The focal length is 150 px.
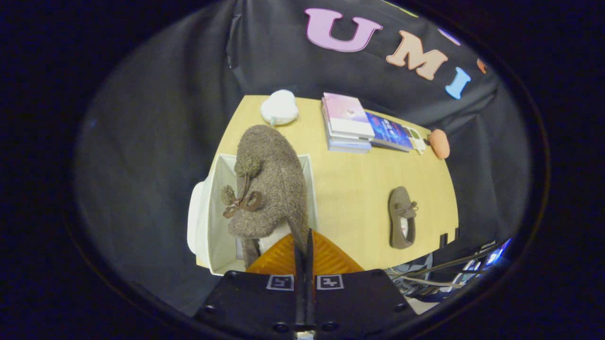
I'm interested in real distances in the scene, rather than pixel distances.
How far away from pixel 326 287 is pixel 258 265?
0.050m

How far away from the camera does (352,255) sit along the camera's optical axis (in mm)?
361

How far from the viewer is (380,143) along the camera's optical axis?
537 mm

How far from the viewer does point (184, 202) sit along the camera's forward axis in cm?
62.5

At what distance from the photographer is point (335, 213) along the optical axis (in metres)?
0.414

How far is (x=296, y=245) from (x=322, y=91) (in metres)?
0.917

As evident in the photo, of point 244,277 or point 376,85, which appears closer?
point 244,277

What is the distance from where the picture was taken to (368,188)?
47.2 cm

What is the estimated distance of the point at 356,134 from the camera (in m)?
0.476

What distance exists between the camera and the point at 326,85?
72.7 cm

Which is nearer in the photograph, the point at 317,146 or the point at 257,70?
the point at 317,146

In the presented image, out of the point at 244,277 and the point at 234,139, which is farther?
the point at 234,139

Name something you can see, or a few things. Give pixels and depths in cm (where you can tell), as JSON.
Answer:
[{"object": "table", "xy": [350, 189], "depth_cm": 45.9}, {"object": "fuzzy brown shoe", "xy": [266, 184]}, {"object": "open storage box", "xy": [208, 222]}]

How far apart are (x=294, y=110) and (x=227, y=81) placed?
0.604m

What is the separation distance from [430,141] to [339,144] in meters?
0.671

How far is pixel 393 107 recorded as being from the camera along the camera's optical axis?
2.570ft

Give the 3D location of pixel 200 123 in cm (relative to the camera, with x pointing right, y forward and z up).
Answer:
(-60.3, 68.4, 34.8)

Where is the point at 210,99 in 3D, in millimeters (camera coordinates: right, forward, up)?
(-558, 661, 510)
